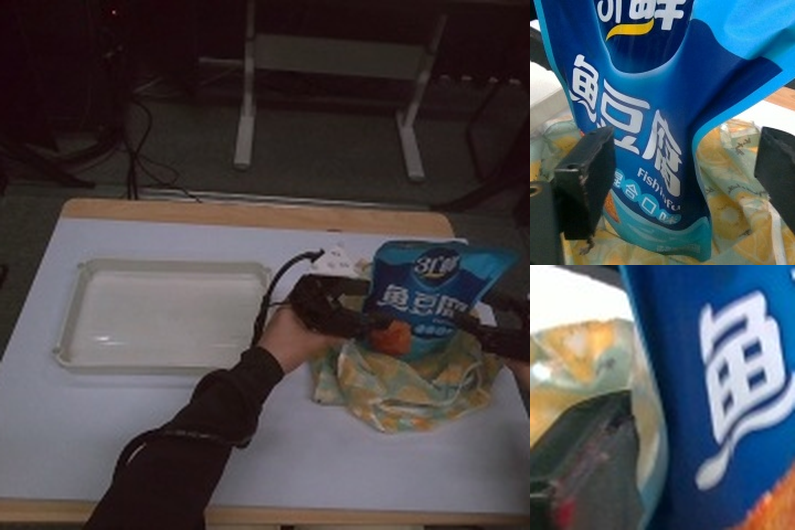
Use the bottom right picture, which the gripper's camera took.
Question: What's the depth of point <551, 475> in this frame? No need to be exact.
Answer: 76 millimetres

Question: How much further away from here is point <747, 520> than point <656, 449>? No need to be exact.
Answer: 45 millimetres

Question: How far does the blue snack bag @ <770, 340> lie from the point of view of this shot? No need to be exact.
Answer: 131 millimetres

Question: Depth to point <600, 505>, please. No need to be exact.
Answer: 82 millimetres

Question: Who's farther from the camera here, point <704, 335> or point <770, 475>?
Answer: Point <770, 475>

Question: Is the gap between the camera and point <737, 358> smaller than 70 millimetres?
Answer: Nope

